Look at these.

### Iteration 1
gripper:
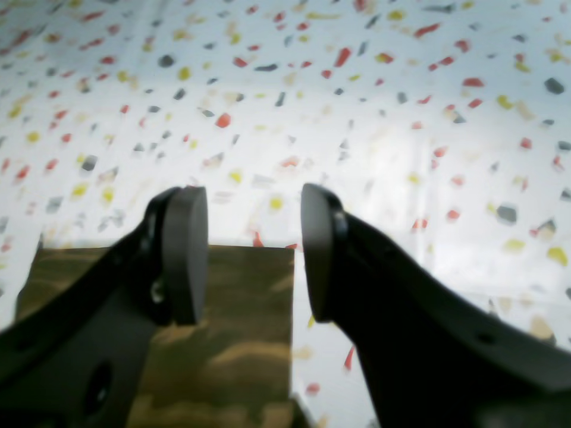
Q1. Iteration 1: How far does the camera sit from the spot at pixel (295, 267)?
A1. I'd say 24.9 cm.

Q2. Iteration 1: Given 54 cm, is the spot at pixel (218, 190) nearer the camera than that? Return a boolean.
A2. true


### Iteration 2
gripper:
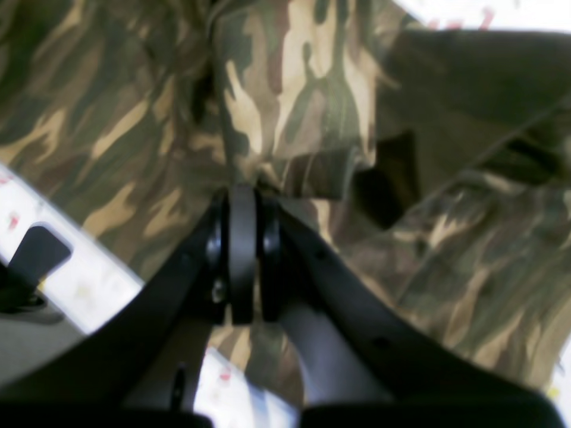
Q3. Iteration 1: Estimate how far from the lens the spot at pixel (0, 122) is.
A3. It's about 27.3 cm away.

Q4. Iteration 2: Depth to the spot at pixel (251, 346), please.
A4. Around 23.7 cm.

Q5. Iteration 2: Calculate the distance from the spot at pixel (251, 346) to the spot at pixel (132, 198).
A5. It comes to 13.8 cm.

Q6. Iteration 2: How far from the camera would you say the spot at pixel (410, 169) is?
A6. Maybe 23.2 cm.

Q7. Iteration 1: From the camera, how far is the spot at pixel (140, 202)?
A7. It's about 25.5 cm away.

